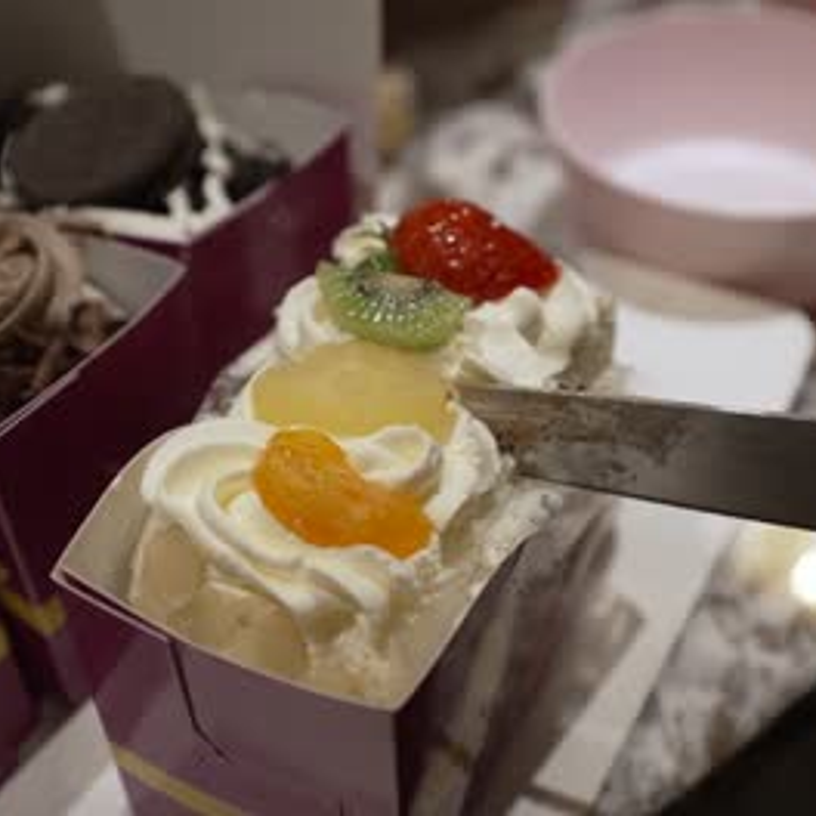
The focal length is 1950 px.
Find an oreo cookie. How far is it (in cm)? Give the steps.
Pixel: (106, 146)
Endpoints: (7, 171), (196, 125)
Size in pixels = √((196 − 7)² + (171 − 125)²) = 195 px
Actual size ≈ 4.1 cm
Distance from the camera = focal length × actual size ÷ size in pixels = 1950 × 4.1 ÷ 195 = 41.0 cm
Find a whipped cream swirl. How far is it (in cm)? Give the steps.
Pixel: (304, 567)
Endpoints: (143, 499), (465, 514)
Size in pixels = √((465 − 143)² + (514 − 499)²) = 322 px
Actual size ≈ 5.4 cm
Distance from the camera = focal length × actual size ÷ size in pixels = 1950 × 5.4 ÷ 322 = 32.7 cm
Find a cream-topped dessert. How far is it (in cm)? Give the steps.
Pixel: (360, 462)
Endpoints: (217, 647), (533, 245)
Size in pixels = √((533 − 217)² + (647 − 245)²) = 511 px
Actual size ≈ 8.7 cm
Distance from the camera = focal length × actual size ÷ size in pixels = 1950 × 8.7 ÷ 511 = 33.2 cm
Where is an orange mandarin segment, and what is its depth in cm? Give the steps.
Pixel: (335, 499)
Endpoints: (261, 459), (425, 545)
Size in pixels = √((425 − 261)² + (545 − 459)²) = 185 px
Actual size ≈ 3.1 cm
Distance from the camera = focal length × actual size ÷ size in pixels = 1950 × 3.1 ÷ 185 = 32.7 cm
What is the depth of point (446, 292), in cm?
36.5
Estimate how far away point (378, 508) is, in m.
0.33
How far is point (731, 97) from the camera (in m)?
0.54
